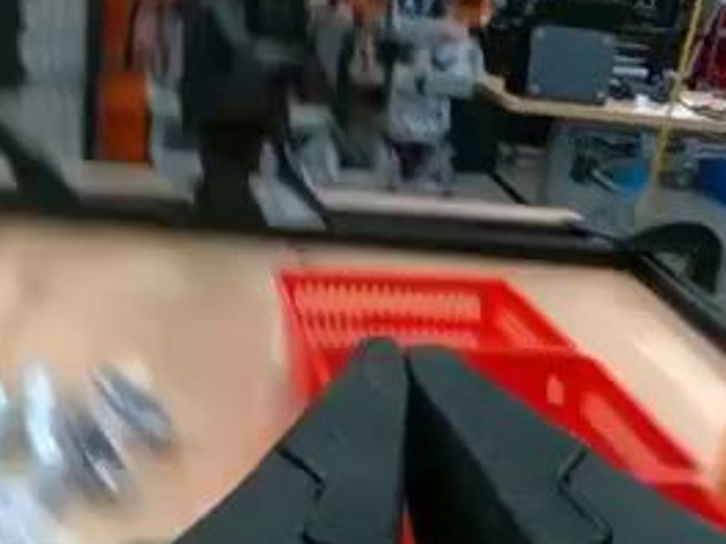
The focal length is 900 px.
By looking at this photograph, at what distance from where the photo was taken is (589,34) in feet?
7.659

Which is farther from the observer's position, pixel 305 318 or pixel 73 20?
pixel 73 20

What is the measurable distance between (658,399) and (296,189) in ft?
1.183

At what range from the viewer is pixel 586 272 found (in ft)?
2.640

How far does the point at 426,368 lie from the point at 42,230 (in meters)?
0.680

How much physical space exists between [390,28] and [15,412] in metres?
2.015

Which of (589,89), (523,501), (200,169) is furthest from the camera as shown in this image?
(589,89)

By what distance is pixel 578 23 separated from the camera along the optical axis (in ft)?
7.714

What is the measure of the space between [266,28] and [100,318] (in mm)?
221

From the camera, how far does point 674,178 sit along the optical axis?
367.0cm

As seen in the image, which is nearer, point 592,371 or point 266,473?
point 266,473

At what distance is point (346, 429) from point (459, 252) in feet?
2.388

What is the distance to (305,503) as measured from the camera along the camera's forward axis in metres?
0.066

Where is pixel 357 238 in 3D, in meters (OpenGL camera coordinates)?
(-0.006, 0.030, -0.782)

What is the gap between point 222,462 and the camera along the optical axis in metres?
0.444

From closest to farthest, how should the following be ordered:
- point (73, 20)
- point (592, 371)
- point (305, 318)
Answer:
point (592, 371), point (305, 318), point (73, 20)

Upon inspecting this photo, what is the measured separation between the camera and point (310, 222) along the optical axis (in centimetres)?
78.0

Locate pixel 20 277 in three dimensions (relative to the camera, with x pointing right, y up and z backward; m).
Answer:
(-0.244, -0.004, -0.622)

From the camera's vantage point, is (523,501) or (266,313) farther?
(266,313)

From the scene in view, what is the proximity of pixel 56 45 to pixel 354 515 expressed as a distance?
2969mm

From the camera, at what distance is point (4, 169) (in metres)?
0.793

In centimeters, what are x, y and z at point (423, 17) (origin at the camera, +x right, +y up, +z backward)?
(15.5, 66.2, -230.7)

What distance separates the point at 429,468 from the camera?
0.279ft
